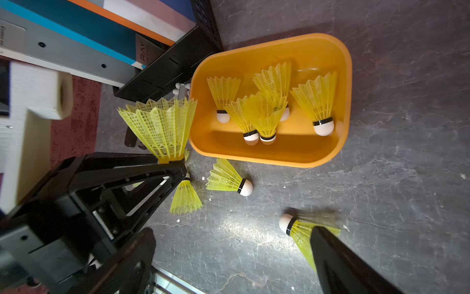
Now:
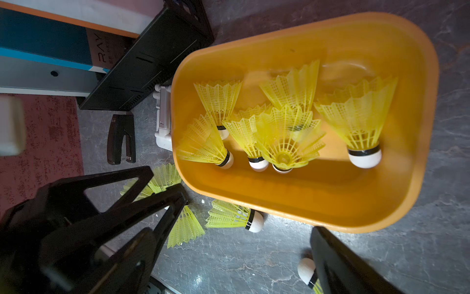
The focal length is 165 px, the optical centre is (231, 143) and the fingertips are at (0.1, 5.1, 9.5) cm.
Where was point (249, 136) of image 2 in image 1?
[243, 113]
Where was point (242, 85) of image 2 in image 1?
[241, 82]
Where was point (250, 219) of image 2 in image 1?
[241, 186]
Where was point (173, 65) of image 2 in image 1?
[192, 69]
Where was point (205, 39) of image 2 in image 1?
[218, 51]
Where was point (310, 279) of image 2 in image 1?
[287, 226]
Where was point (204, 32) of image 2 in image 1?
[218, 47]
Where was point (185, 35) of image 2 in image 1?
[205, 47]
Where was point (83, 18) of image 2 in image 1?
[145, 25]
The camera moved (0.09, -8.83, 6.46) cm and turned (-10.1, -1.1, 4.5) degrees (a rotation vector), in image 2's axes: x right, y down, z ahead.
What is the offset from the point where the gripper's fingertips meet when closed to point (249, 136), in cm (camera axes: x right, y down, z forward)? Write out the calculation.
Match in image 1: (243, 113)
Lens distortion: small
Without the rotation = (243, 113) rotated by (10.1, 1.1, -4.5) degrees = (243, 81)
Parallax in y = 81 - 136 = -55 px
Pixels from centre = 81 - 143 = -62 px
Depth = (focal length * move down - pixels from centre * move ahead) / parallax = (165 * (-8.83) - (-62) * 6.46) / (-55) = (-1456.95 - (-400.52)) / (-55) = -1056.43 / (-55) = 19.2 cm
Right of the camera = (x - centre x) * depth / focal length = (249 - 231) * 19.2 / 165 = 2.1 cm
Down from the camera = (y - centre y) * depth / focal length = (136 - 143) * 19.2 / 165 = -0.8 cm
From the fingertips = (right, down, depth) - fingertips = (2.1, -0.8, 19.2) - (0.1, 5.1, 9.5) = (2.0, -5.9, 9.7) cm
Between the fingers? no
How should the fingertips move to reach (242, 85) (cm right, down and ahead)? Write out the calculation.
Match in image 1: (241, 82)
Lens distortion: small, but non-square pixels can throw off triangulation
Depth: about 23.3 cm
Right of the camera: about 1.5 cm
Down from the camera: about -7.7 cm
From the fingertips = (right, down, depth) - fingertips = (1.5, -7.7, 23.3) - (0.1, 5.1, 9.5) = (1.4, -12.8, 13.8) cm
Between the fingers? no
